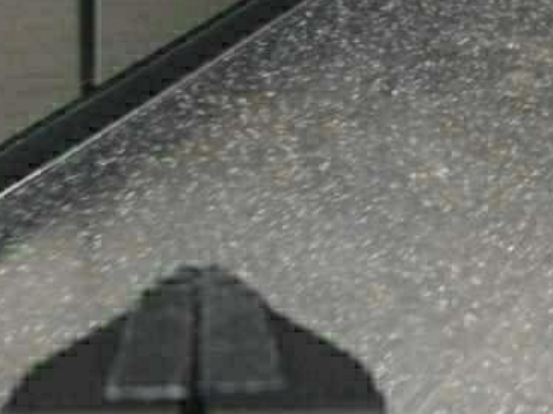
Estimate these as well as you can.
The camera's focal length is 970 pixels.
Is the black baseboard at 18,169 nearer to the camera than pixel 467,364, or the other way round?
I'd say pixel 467,364.
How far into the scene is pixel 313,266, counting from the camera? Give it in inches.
That's 48.8 inches.
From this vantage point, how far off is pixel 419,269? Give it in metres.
Close to 1.261 metres.
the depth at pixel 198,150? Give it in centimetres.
Pixel 198,150 sits about 133.9 centimetres away.
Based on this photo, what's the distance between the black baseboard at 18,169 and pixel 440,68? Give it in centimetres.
Just about 66.2 centimetres.
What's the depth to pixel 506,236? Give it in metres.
Estimated at 1.319 metres.
